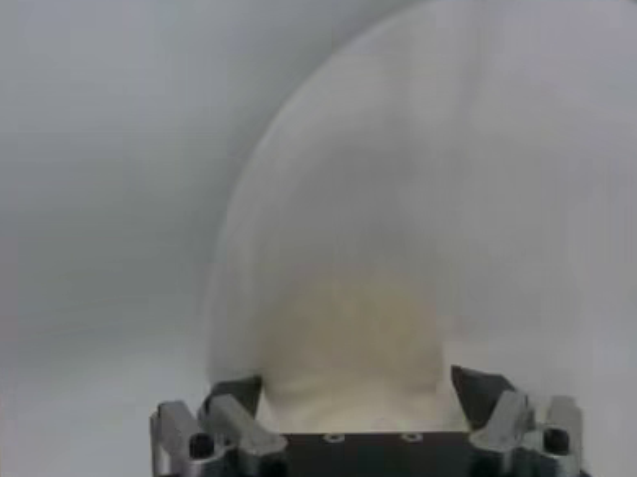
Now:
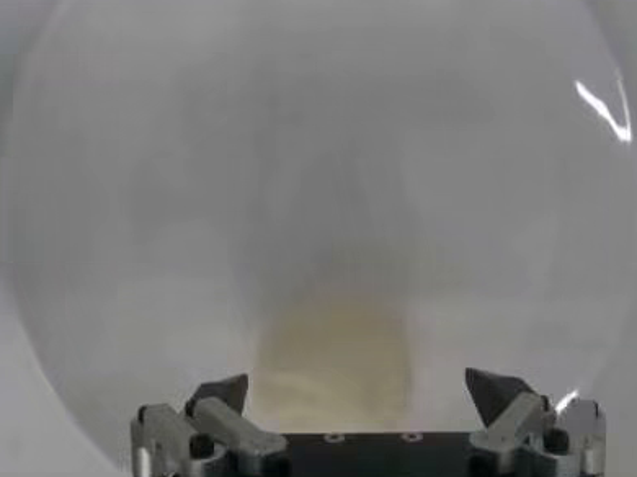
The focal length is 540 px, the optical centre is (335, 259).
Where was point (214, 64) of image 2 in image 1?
[395, 182]
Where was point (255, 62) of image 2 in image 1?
[432, 177]
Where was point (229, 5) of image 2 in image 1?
[411, 126]
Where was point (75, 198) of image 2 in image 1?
[267, 318]
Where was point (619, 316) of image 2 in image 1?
out of view
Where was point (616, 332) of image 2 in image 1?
out of view
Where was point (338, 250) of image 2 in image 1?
[509, 356]
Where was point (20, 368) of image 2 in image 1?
out of view
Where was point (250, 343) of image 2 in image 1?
hidden
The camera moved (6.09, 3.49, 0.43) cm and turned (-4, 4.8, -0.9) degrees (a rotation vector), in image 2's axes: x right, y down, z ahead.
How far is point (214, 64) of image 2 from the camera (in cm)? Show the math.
Same point in image 1: (395, 182)
Lens distortion: small
Corrected for the turn = (395, 182) rotated by (4, -4.8, 0.9) degrees = (351, 144)
Parallax in x = 351 - 214 = 137 px
Pixels from centre = 351 - 335 = 16 px
Depth = (focal length * move right - pixels from centre * move ahead) / parallax = (540 * 6.09 - 16 * 0.43) / 137 = (3288.6 - 6.88) / 137 = 3281.72 / 137 = 24.0 cm
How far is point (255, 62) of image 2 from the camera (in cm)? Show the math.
Same point in image 1: (432, 177)
Lens distortion: small
Corrected for the turn = (432, 177) rotated by (4, -4.8, 0.9) degrees = (388, 140)
Parallax in x = 388 - 255 = 133 px
Pixels from centre = 388 - 335 = 53 px
Depth = (focal length * move right - pixels from centre * move ahead) / parallax = (540 * 6.09 - 53 * 0.43) / 133 = (3288.6 - 22.79) / 133 = 3265.81 / 133 = 24.6 cm
